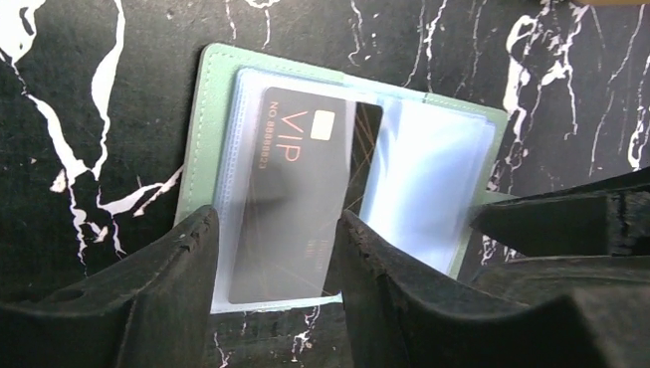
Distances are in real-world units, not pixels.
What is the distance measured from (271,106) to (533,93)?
15.6cm

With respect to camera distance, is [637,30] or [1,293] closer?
[1,293]

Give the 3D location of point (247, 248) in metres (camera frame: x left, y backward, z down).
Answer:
(0.031, -0.168, 0.025)

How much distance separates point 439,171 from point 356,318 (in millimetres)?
119

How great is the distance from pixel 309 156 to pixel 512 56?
0.408ft

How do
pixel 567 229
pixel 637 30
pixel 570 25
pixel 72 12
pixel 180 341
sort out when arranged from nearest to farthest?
pixel 180 341
pixel 72 12
pixel 567 229
pixel 570 25
pixel 637 30

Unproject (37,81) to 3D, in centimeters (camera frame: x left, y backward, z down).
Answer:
(8.7, -12.1, -3.1)

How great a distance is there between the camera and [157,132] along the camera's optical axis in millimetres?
144

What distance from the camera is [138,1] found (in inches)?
5.05

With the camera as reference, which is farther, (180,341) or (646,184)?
(646,184)

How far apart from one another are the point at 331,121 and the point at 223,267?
7.1 centimetres

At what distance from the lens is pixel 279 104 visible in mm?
157

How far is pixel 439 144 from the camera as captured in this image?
0.20 meters

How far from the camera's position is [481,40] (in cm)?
20.8

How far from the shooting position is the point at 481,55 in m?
0.21

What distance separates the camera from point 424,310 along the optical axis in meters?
0.07

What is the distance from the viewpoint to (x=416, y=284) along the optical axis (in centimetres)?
8.6

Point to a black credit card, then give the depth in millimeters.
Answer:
[290, 153], 165 millimeters
